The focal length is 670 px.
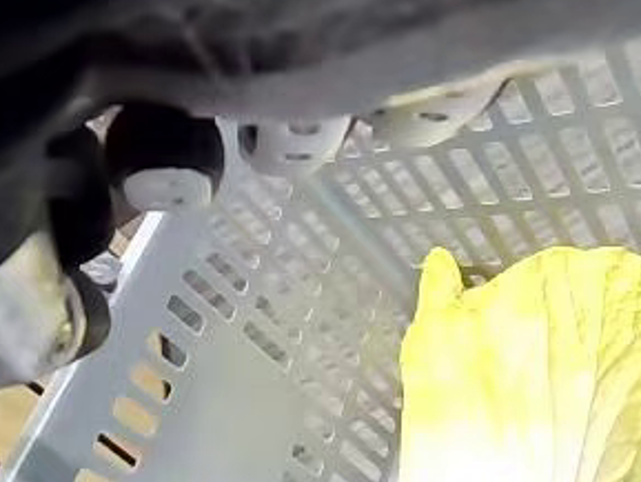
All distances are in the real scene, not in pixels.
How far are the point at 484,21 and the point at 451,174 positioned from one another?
22.0 centimetres

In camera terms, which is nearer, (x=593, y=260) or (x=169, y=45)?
(x=169, y=45)

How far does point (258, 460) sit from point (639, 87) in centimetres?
17.7

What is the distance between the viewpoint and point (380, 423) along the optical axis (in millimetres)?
317

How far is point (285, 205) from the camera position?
27.4cm

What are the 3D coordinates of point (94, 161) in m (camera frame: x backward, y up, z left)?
(-0.098, 0.012, 0.034)

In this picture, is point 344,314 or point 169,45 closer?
point 169,45

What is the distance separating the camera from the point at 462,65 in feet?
0.229

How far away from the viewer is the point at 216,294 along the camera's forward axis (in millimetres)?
247

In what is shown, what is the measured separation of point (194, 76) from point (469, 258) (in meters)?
0.260

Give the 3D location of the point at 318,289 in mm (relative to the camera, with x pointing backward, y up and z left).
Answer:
(-290, -20, 2)

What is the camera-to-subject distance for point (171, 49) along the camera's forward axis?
6.9 centimetres

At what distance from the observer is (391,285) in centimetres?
32.3

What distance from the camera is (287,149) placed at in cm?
11.2

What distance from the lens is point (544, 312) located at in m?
0.271

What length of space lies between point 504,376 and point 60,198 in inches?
8.33

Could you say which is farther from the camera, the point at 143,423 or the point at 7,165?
the point at 143,423

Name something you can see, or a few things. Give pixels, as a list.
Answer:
- yellow-white cabbage (513, 458)
